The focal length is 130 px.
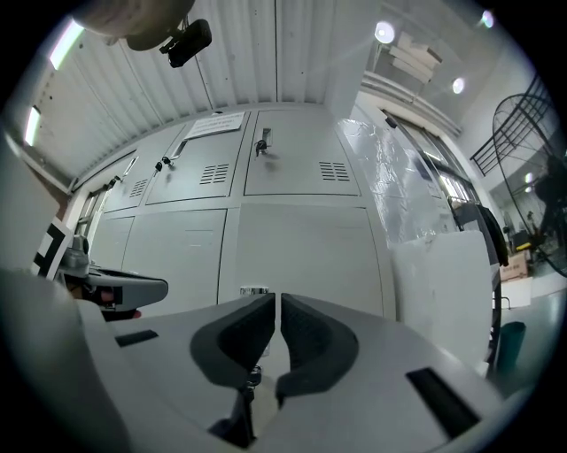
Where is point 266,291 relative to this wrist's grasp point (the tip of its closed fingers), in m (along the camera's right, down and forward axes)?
(-0.018, 0.048, 0.097)

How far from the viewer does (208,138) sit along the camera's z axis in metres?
0.35

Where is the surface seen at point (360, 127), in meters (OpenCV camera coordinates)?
(0.377, -0.489, 0.504)

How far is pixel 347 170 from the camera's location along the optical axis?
302mm

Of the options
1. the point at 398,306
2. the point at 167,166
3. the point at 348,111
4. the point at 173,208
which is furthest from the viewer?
the point at 348,111

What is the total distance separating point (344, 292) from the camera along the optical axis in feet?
0.66

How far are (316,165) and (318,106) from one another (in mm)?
1388

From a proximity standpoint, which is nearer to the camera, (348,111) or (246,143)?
(246,143)

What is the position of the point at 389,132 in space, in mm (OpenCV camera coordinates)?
(600, -541, 533)

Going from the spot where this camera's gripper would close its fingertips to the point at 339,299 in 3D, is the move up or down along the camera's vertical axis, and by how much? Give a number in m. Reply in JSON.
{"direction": "down", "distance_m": 0.065}

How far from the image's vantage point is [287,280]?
21.0cm

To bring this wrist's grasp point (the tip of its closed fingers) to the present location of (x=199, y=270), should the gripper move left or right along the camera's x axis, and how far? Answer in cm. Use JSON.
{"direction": "left", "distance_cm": 14.1}

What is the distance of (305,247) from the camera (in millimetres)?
231

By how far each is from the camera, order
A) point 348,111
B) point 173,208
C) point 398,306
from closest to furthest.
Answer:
point 398,306, point 173,208, point 348,111

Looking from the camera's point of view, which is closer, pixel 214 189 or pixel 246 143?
pixel 214 189

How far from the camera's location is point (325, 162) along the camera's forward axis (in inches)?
12.20

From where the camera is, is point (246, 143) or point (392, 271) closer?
point (392, 271)

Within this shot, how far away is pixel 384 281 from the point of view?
0.676ft

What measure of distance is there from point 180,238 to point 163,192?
0.16 m

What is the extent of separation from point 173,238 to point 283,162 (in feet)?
0.99

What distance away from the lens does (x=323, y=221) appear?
9.83 inches

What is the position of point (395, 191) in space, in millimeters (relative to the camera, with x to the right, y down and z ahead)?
(361, -119, 344)

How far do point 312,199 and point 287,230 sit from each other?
86 mm

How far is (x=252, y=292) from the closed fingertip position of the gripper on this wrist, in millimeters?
115

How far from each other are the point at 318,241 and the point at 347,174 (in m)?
0.19

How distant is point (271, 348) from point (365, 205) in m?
0.32

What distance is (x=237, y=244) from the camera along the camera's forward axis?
232 millimetres
